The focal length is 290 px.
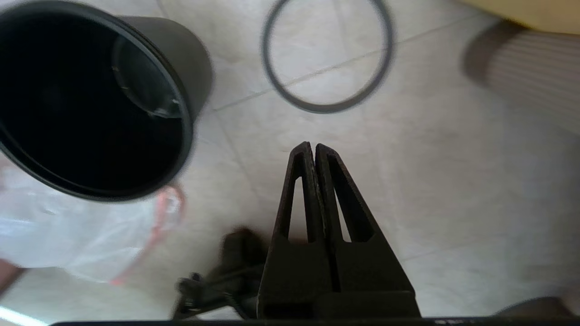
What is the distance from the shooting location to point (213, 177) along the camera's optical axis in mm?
708

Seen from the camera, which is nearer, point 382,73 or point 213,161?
point 382,73

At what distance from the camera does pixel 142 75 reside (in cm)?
57.1

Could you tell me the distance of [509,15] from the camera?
444mm

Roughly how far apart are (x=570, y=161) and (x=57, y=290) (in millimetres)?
1487

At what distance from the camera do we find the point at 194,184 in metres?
0.717

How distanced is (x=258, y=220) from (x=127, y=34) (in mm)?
559

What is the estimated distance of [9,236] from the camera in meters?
0.551

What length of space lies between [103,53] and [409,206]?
768 mm

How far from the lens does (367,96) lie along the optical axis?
0.611 m

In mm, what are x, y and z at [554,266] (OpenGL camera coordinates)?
(845, -331, -913)

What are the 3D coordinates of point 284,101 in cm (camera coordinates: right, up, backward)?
(-1.6, 13.4, -61.5)

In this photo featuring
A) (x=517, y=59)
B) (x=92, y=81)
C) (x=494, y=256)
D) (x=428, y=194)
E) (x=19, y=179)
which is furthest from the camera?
(x=494, y=256)

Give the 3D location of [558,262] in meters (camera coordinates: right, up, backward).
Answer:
(0.850, -0.313, -0.903)

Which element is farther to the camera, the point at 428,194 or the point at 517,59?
the point at 428,194

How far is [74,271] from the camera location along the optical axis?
685 millimetres

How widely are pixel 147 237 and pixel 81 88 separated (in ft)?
1.204

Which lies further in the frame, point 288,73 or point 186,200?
point 186,200

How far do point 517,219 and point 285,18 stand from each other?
823 millimetres

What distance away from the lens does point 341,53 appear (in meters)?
0.570

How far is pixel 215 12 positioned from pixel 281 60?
0.147 meters

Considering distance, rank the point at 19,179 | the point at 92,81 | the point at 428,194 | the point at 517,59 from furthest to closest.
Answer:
the point at 428,194, the point at 19,179, the point at 92,81, the point at 517,59

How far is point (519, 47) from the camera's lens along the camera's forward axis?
17.57 inches
